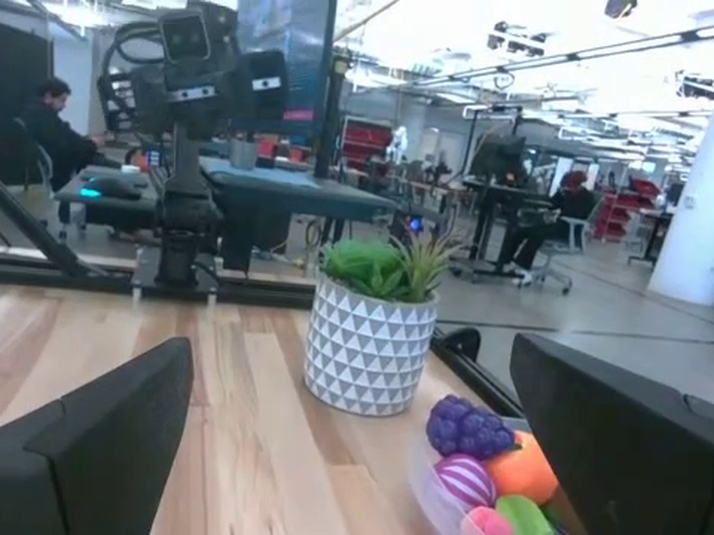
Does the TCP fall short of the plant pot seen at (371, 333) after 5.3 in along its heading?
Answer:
Yes
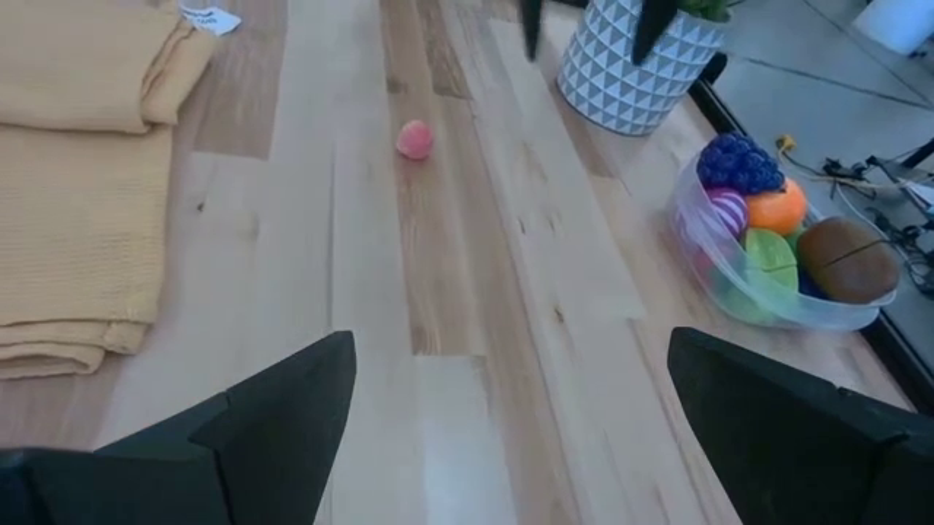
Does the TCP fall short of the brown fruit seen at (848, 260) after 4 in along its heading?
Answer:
Yes
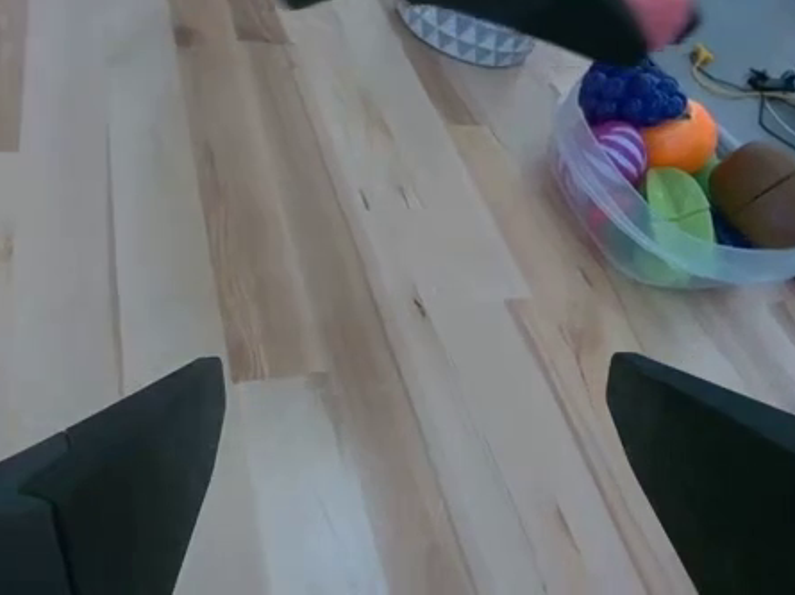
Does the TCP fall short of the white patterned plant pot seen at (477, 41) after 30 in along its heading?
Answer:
No
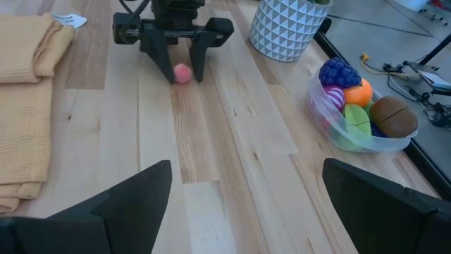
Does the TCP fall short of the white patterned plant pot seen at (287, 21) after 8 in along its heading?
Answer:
Yes
